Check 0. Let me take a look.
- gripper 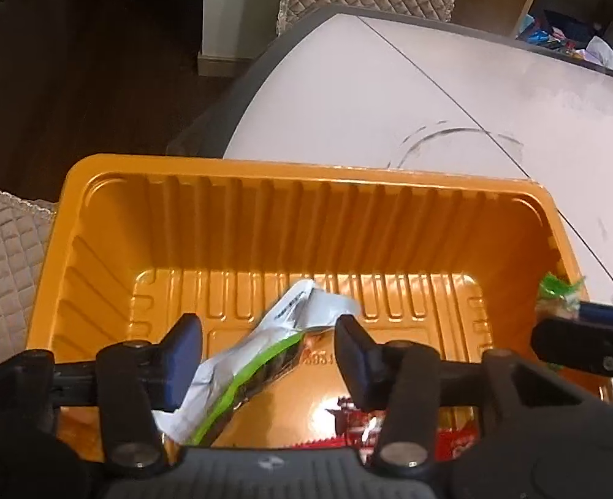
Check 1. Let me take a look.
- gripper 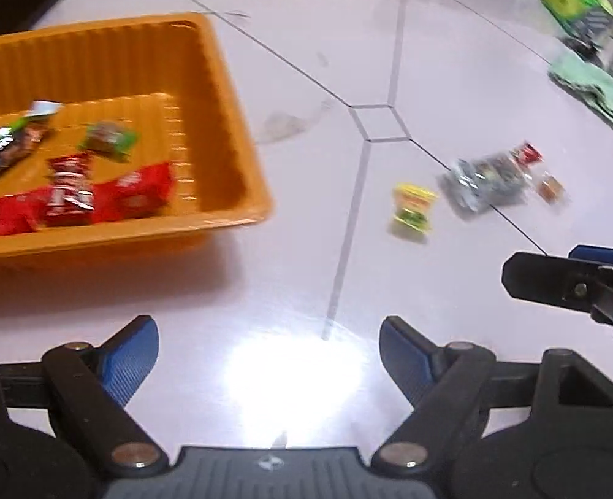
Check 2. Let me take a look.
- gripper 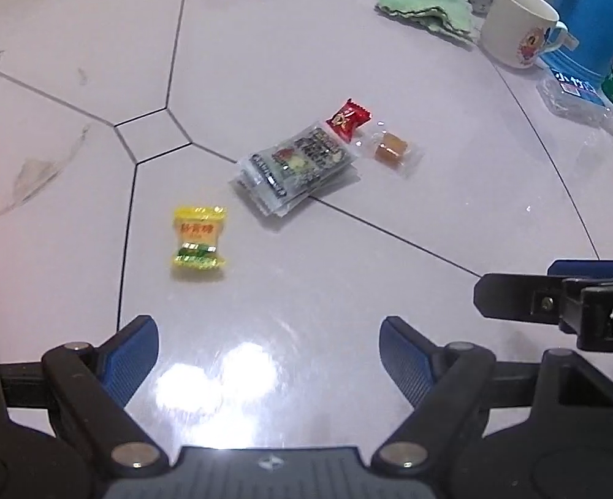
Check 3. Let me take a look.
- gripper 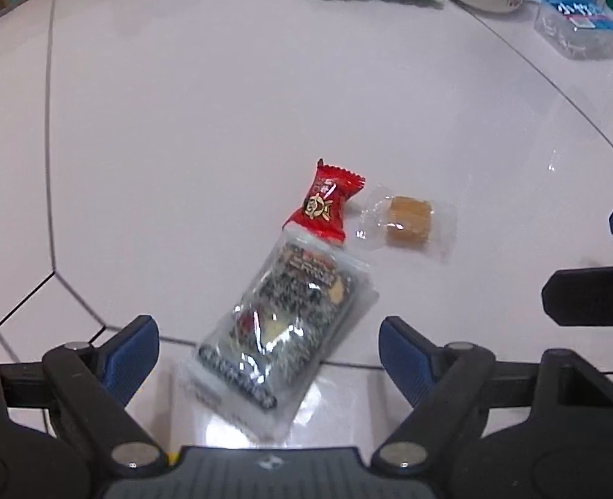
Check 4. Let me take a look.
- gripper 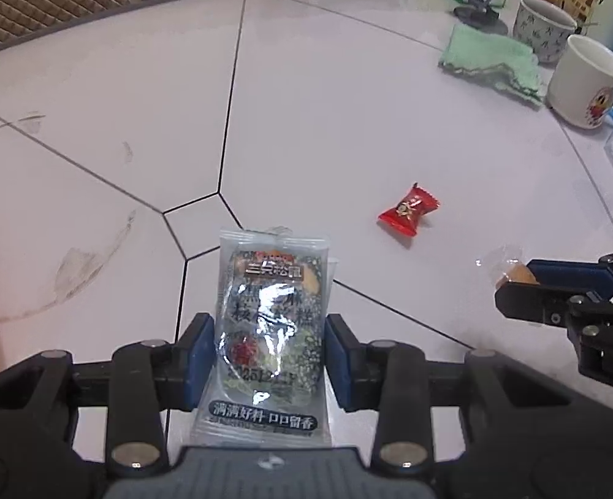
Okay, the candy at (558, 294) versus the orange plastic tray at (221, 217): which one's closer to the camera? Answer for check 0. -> The candy.
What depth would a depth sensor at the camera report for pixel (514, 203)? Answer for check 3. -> Around 0.24m.
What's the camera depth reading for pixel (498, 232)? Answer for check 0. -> Around 0.26m.
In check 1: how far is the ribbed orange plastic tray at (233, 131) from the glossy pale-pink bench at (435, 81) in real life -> Around 0.29m.
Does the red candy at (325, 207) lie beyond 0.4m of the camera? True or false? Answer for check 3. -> False.
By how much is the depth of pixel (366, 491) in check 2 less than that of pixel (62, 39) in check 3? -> 0.27m.
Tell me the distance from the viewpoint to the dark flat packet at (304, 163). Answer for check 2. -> Around 0.30m.
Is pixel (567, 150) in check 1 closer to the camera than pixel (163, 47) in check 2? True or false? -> False.
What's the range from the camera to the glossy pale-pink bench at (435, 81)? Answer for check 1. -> Around 0.47m.
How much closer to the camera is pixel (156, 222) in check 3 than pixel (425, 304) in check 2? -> 0.06m.
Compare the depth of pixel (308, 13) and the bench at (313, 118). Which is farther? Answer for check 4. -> Pixel (308, 13).
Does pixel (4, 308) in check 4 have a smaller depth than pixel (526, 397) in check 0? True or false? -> False.
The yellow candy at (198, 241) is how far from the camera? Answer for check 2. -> Around 0.26m.
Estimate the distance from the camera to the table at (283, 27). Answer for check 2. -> Around 0.44m.
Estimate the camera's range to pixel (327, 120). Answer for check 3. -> Around 0.27m.
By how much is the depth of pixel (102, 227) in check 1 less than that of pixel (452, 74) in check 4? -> 0.26m.
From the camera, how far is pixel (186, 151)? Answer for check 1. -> Around 0.34m.
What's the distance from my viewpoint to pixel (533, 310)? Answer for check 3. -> Around 0.21m.
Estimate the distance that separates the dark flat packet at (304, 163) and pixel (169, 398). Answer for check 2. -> Around 0.17m.
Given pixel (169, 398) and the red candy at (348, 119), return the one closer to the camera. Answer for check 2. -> Pixel (169, 398).
